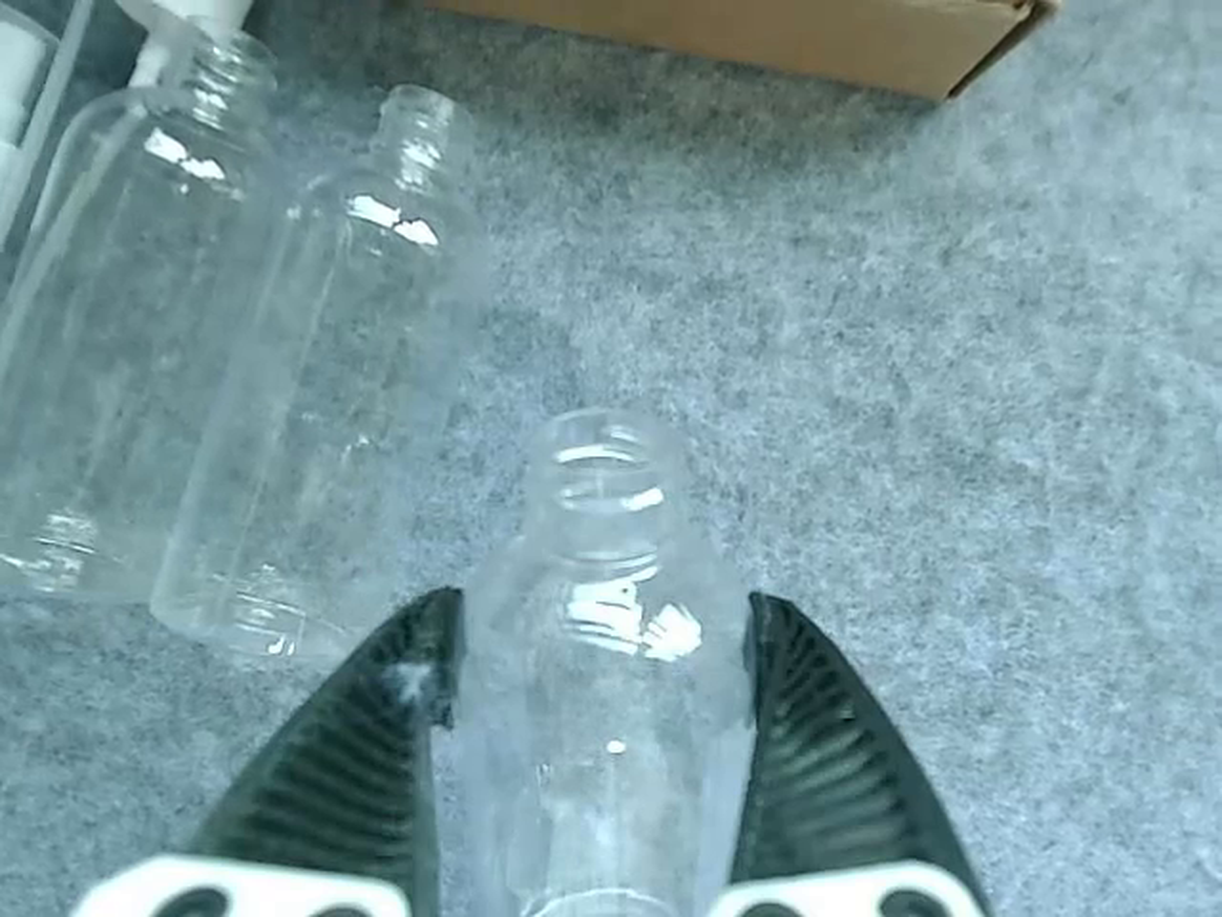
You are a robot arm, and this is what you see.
Tell me how wide the bottle seen at (287,545) is. I need it in cm. Round it. Reply in plain English. The span of the bottle seen at (287,545) from edge to edge is 5 cm.
The bottle seen at (287,545), length end to end (cm)? Round it. Reply in plain English. Physically, the bottle seen at (287,545) is about 13 cm in length.
